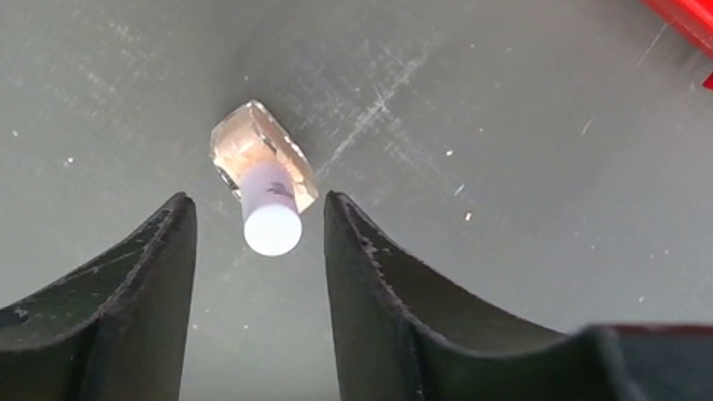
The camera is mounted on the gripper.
required jaw opening for the white cap near (272, 225): 1.4cm
the white cap near (272, 225) z-depth: 15.7cm
